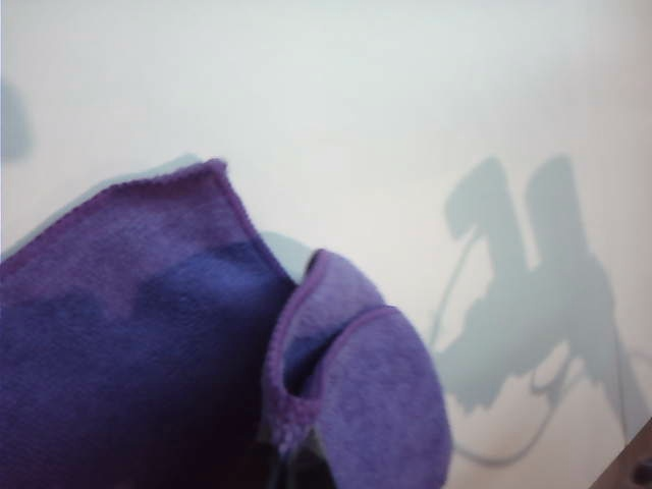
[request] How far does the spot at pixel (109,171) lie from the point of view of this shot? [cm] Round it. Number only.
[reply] 16
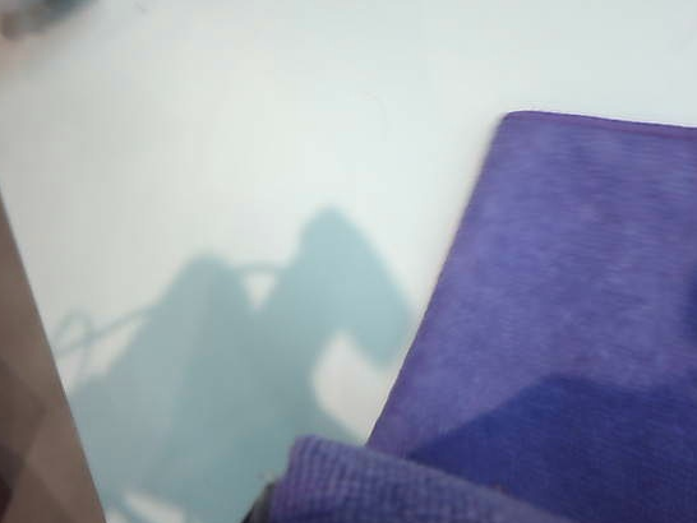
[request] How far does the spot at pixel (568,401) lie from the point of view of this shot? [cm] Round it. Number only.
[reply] 20
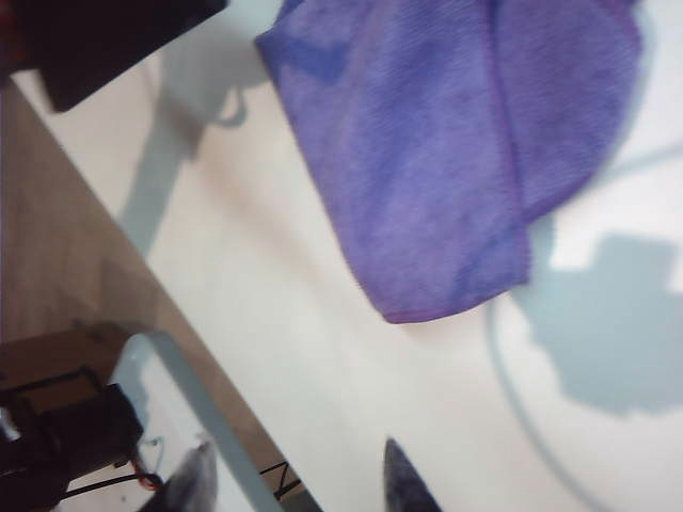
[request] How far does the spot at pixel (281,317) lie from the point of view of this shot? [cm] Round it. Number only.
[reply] 29
